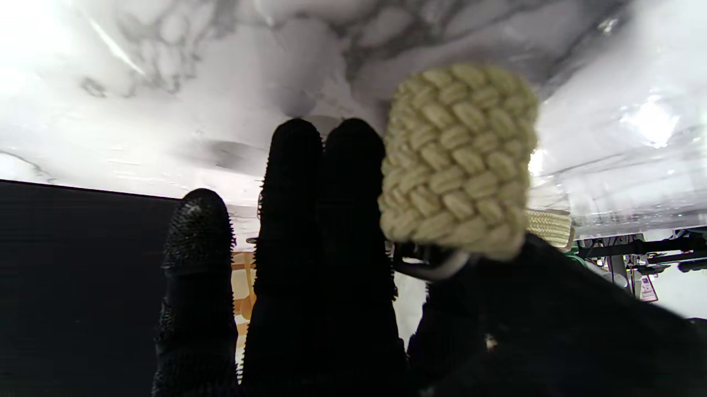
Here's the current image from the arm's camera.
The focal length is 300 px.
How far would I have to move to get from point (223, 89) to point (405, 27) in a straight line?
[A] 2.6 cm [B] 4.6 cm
B

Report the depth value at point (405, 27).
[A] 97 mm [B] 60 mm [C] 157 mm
B

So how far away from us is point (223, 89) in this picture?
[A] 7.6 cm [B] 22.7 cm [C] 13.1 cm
A

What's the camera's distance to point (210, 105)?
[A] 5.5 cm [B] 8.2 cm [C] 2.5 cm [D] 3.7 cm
B

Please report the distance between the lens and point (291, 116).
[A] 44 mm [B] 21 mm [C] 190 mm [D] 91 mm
D

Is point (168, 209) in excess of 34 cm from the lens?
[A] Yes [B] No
B

